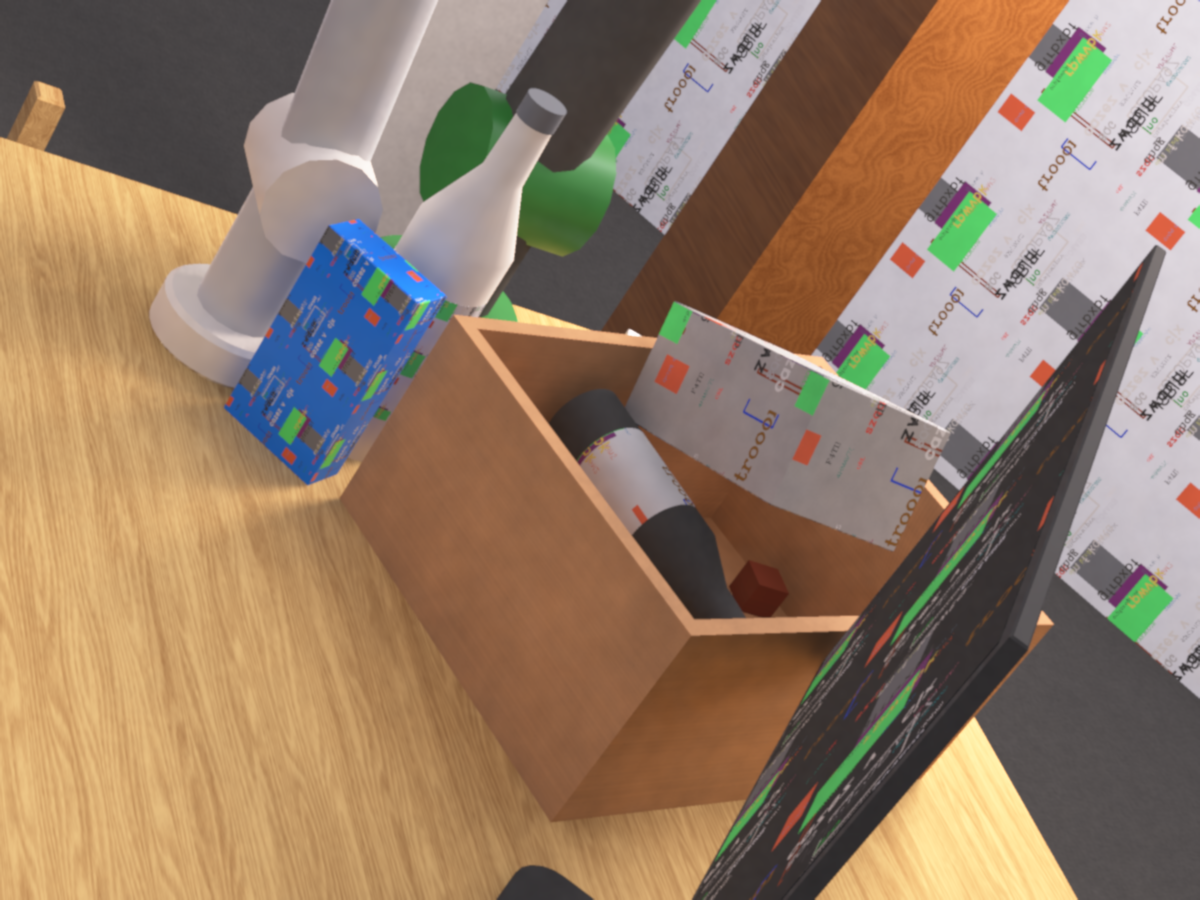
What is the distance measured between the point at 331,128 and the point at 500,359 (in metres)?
0.195

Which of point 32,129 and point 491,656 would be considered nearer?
point 491,656

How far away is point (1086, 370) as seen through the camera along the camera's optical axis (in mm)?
1127

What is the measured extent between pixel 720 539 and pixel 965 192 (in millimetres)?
2594

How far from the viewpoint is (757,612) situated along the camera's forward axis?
5.626ft

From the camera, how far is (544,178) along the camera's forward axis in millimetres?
1699

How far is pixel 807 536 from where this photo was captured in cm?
173.3

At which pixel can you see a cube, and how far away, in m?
(758,589), 1.699 m

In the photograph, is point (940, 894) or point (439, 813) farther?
point (940, 894)

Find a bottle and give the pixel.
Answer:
[646, 500]

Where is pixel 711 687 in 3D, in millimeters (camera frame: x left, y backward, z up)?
(-70, -1362, -149)

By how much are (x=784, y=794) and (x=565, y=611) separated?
32.9cm

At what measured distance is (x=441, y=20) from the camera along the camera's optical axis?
121.44 inches

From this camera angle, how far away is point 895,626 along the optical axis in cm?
113.4

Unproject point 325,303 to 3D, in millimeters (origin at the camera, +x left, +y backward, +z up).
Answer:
(188, -1485, 100)

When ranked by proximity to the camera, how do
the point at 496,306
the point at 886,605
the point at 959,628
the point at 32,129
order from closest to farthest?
the point at 959,628, the point at 886,605, the point at 496,306, the point at 32,129

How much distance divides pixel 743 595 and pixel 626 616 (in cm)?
38.5

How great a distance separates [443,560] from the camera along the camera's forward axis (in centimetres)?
145.6

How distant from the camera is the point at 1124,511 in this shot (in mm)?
4201
